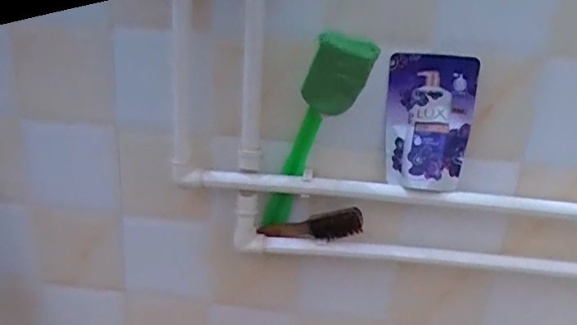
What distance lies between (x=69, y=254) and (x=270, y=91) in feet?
1.28

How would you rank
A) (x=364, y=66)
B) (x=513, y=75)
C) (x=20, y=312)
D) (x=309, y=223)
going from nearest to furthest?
(x=364, y=66) → (x=513, y=75) → (x=309, y=223) → (x=20, y=312)

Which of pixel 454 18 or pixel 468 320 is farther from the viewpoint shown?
pixel 468 320

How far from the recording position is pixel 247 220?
70.5 centimetres

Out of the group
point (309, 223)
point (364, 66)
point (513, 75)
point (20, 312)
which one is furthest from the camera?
point (20, 312)

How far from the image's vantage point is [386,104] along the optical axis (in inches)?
26.98

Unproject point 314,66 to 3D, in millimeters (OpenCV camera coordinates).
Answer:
(30, -112, 588)

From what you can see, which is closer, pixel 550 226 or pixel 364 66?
pixel 364 66

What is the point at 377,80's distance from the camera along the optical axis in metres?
0.65

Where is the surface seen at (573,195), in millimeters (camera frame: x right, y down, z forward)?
(402, 47, 705)

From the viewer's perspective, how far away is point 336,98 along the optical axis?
0.62 metres

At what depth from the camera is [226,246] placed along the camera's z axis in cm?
73.2

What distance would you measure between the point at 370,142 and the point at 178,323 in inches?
16.76

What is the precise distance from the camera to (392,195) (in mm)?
683

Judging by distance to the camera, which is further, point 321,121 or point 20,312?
point 20,312

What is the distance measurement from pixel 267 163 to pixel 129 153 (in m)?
0.19

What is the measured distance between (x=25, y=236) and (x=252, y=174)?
361 millimetres

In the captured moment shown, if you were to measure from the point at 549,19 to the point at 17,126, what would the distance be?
713mm

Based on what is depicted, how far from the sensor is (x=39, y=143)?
692 millimetres

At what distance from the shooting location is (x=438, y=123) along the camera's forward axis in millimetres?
688

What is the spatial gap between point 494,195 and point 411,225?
12.1cm

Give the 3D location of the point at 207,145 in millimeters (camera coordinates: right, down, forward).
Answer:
(-115, -24, 714)

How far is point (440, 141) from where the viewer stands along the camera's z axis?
679 millimetres
